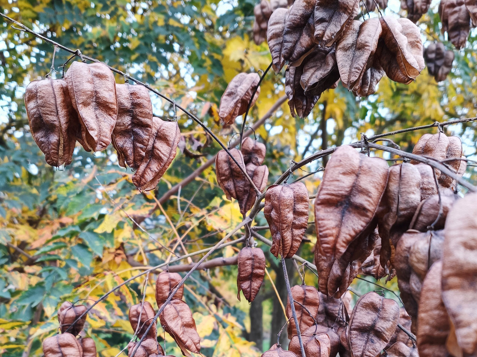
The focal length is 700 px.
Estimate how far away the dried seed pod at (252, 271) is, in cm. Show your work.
Opposite edges: (251, 247), (250, 302)
Real size ~ 3.7 cm
Apparent size = sqrt((251 - 250)**2 + (302 - 247)**2) = 55 px
Distance = focal length * real size / apparent size = 700 * 3.7 / 55 = 47.1 cm
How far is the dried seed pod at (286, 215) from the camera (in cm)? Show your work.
Opposite edges: (287, 184), (284, 258)
Real size ~ 4.3 cm
Apparent size = sqrt((287 - 284)**2 + (258 - 184)**2) = 74 px
Distance = focal length * real size / apparent size = 700 * 4.3 / 74 = 40.7 cm
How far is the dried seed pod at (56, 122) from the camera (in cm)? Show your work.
Opposite edges: (43, 79), (65, 165)
Real size ~ 4.9 cm
Apparent size = sqrt((65 - 43)**2 + (165 - 79)**2) = 89 px
Distance = focal length * real size / apparent size = 700 * 4.9 / 89 = 38.5 cm
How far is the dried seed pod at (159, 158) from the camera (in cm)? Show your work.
Opposite edges: (169, 121), (144, 191)
Real size ~ 4.5 cm
Apparent size = sqrt((169 - 144)**2 + (191 - 121)**2) = 74 px
Distance = focal length * real size / apparent size = 700 * 4.5 / 74 = 42.6 cm
